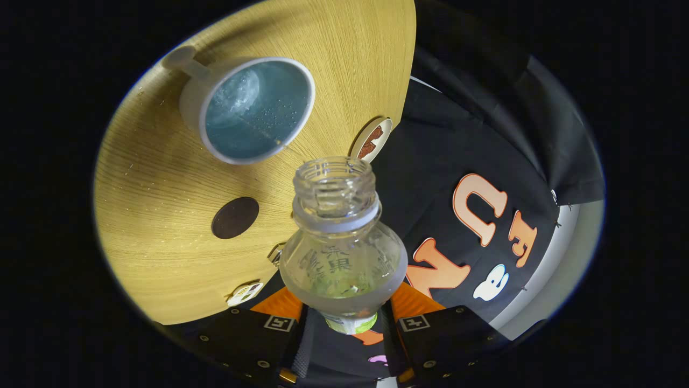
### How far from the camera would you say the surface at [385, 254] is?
Around 82 millimetres.

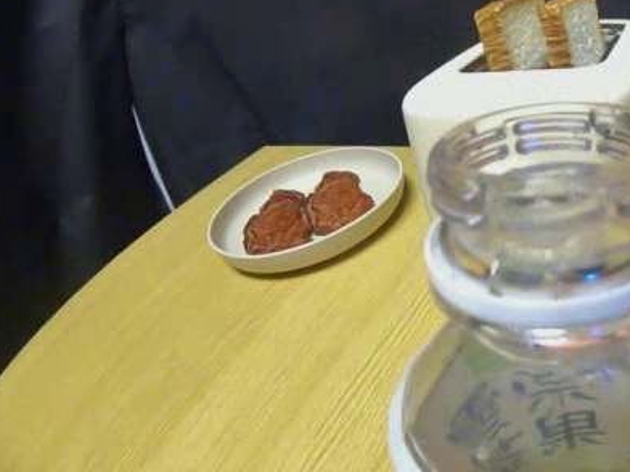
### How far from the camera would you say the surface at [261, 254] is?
Around 459 millimetres.

